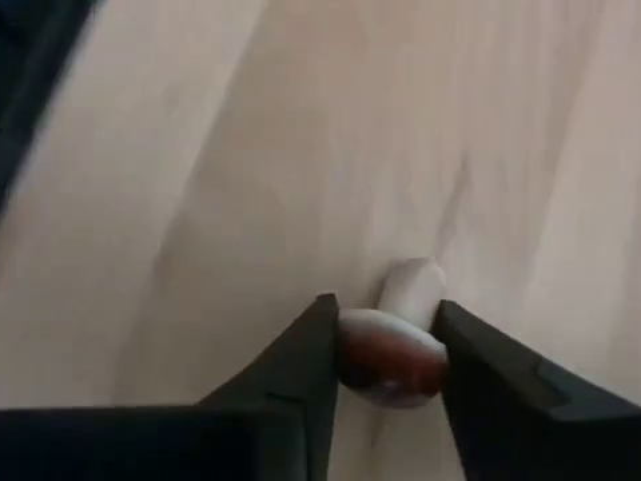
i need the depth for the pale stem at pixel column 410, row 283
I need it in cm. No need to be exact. 10 cm.
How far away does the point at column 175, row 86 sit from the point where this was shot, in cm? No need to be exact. 12 cm.
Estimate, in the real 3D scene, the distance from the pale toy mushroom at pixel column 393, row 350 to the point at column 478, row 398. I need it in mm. 18 mm.
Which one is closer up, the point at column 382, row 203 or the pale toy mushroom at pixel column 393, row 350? The pale toy mushroom at pixel column 393, row 350.
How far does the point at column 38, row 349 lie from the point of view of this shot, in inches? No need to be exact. 4 in.
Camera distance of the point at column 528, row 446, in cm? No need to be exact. 6 cm.
